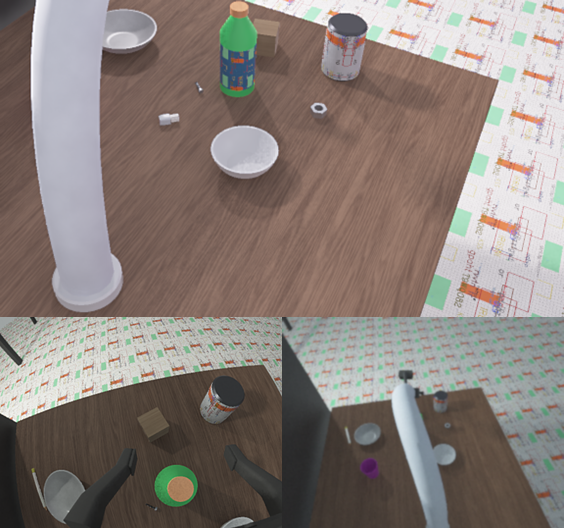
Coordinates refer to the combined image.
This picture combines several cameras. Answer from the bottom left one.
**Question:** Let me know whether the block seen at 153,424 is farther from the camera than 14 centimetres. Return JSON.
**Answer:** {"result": true}

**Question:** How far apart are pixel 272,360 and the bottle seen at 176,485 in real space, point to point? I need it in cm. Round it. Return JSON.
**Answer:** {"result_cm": 192}

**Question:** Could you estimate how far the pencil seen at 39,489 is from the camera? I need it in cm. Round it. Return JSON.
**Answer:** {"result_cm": 33}

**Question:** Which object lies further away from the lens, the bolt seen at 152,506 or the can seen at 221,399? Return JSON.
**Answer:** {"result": "bolt"}

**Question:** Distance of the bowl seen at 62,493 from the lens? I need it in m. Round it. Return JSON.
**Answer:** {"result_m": 0.33}

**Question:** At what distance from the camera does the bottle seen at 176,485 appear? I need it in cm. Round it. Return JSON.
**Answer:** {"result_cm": 16}

